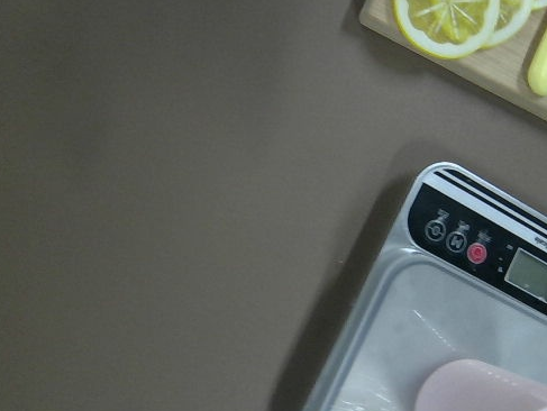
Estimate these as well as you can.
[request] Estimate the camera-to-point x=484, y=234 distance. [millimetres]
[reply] 294
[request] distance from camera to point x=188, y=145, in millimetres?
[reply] 285
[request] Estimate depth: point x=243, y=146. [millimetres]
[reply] 290
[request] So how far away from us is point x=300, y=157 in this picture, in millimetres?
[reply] 296
